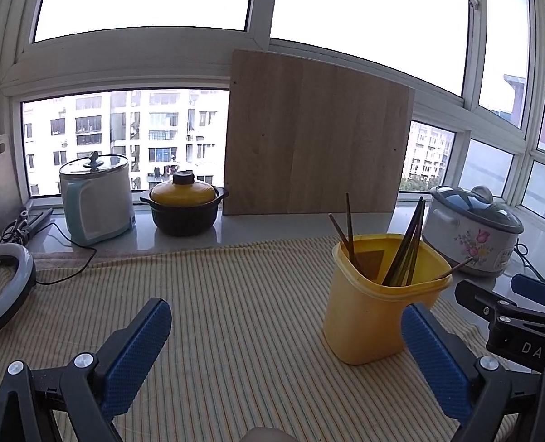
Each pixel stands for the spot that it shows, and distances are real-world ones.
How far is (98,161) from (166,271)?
297 millimetres

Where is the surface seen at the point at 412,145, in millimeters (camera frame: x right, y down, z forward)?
(519, -285, 923)

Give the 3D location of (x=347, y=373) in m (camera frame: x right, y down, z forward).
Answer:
(0.094, 0.192, 0.306)

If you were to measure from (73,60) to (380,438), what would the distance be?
2.918ft

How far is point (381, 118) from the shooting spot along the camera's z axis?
0.718 meters

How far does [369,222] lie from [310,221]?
0.180m

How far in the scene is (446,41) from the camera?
0.771 metres

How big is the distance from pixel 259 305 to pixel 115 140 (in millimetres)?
567

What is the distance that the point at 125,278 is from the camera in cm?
42.0

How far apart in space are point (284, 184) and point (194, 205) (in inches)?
10.17

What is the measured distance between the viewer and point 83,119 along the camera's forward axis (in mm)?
578

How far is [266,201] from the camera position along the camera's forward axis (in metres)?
0.718

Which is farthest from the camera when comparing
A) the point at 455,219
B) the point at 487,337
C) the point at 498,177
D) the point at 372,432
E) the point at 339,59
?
the point at 498,177

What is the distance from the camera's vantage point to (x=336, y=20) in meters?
0.657

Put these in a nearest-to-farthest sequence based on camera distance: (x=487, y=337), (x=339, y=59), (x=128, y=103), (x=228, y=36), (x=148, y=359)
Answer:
(x=148, y=359) < (x=487, y=337) < (x=228, y=36) < (x=128, y=103) < (x=339, y=59)

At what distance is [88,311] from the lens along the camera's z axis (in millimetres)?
334

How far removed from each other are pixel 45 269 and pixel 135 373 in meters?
0.476

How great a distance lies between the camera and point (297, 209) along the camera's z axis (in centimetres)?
75.4

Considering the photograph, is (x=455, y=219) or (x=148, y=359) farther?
(x=455, y=219)

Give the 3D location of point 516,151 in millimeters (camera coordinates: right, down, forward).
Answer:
(1372, -402, 1089)

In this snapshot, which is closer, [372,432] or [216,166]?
[372,432]

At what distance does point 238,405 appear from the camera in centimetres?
25.5

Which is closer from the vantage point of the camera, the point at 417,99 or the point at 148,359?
the point at 148,359
